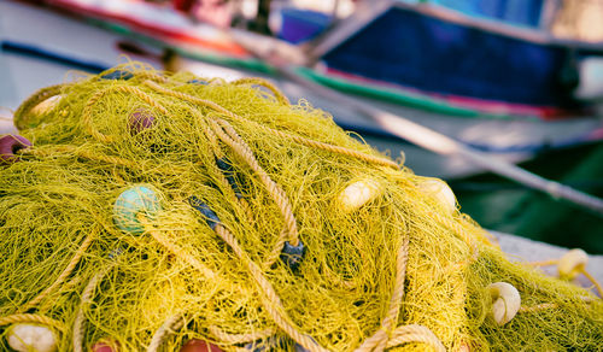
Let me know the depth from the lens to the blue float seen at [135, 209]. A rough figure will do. ~749 millimetres
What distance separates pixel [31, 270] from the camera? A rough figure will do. ~738 millimetres
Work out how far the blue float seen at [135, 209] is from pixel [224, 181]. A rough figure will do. ~145 millimetres
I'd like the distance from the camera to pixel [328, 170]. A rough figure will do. ~869 millimetres
